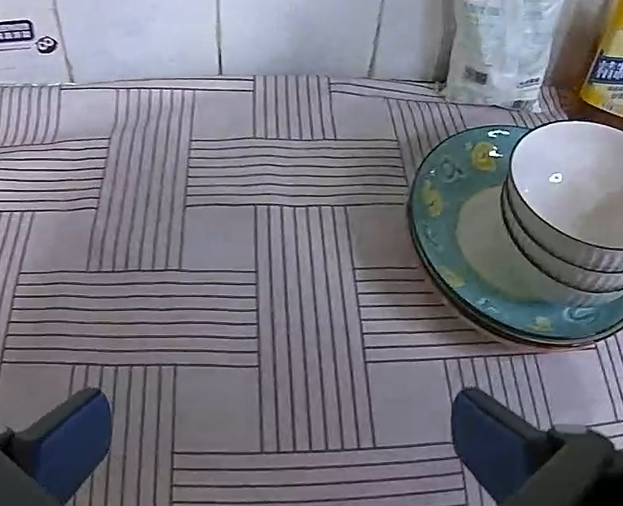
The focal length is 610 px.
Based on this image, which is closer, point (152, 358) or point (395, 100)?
point (152, 358)

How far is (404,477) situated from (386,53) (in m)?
0.406

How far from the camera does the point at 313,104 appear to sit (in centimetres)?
56.7

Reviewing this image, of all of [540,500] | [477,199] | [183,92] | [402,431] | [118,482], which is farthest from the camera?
[183,92]

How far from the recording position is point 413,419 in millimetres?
394

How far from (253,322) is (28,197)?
0.753 ft

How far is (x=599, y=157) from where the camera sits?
397 millimetres

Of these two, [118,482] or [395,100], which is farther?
[395,100]

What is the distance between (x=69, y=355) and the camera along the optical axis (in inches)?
15.87

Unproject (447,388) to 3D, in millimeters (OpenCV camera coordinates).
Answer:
(95, 94, 410)

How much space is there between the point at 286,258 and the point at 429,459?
0.183 metres

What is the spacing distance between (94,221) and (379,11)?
12.71 inches

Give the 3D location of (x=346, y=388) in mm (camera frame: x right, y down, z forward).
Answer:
(24, 91, 404)

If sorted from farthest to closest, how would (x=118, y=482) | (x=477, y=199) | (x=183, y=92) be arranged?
(x=183, y=92) → (x=477, y=199) → (x=118, y=482)

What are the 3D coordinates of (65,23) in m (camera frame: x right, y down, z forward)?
(-0.227, -0.217, 0.511)

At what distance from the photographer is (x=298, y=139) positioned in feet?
1.767

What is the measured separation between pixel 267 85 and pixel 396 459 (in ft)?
1.206

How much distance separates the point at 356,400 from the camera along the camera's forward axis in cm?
40.0

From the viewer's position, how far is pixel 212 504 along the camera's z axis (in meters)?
0.350

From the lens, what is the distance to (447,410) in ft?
1.313

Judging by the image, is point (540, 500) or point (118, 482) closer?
point (540, 500)

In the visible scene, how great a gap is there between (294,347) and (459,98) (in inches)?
12.40

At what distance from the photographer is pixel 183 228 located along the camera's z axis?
0.473 metres
